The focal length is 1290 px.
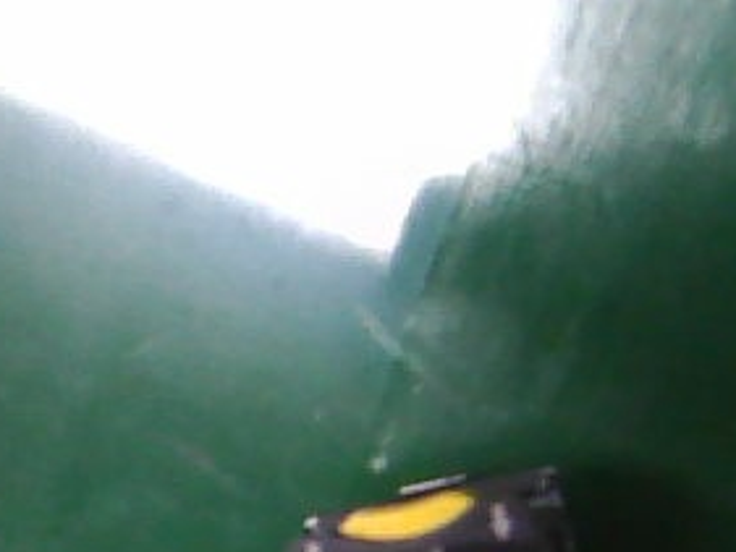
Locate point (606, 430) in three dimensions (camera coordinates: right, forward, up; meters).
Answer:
(0.031, 0.168, -0.020)

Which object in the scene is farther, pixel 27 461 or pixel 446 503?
pixel 27 461

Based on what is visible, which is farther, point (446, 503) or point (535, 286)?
point (535, 286)

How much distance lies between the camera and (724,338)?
0.543ft

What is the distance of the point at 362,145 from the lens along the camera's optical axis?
171mm

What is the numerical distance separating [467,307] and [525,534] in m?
0.066

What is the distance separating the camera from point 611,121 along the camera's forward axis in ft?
0.546

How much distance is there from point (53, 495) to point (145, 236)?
0.038 meters

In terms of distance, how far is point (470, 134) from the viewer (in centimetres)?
16.9

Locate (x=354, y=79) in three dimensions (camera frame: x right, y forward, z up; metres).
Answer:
(-0.002, 0.171, 0.026)

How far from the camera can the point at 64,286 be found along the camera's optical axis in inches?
6.98

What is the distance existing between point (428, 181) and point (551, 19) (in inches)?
1.02

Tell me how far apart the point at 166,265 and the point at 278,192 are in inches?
0.72

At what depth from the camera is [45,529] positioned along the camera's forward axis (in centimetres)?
17.9

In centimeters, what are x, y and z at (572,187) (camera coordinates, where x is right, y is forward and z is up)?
(2.7, 16.7, 1.2)

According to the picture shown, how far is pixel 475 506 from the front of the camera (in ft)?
0.359

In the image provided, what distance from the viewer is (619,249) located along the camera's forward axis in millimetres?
167

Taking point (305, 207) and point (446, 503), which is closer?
point (446, 503)

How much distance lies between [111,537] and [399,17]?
0.081 meters

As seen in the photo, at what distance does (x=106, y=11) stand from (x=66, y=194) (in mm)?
25

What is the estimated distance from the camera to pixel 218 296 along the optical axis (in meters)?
0.175
